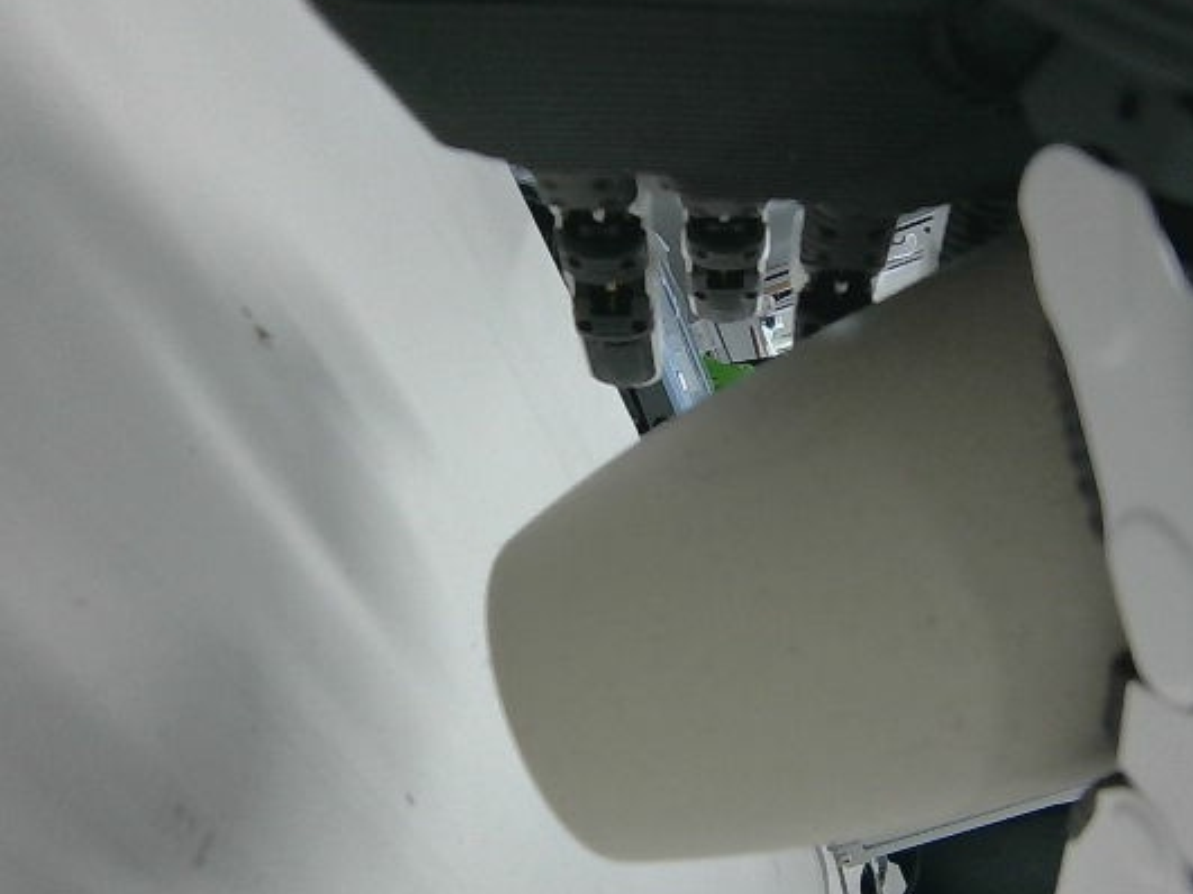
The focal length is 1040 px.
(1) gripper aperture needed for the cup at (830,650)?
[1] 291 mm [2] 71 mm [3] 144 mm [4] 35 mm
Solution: [2] 71 mm
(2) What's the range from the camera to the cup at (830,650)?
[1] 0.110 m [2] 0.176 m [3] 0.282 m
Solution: [1] 0.110 m
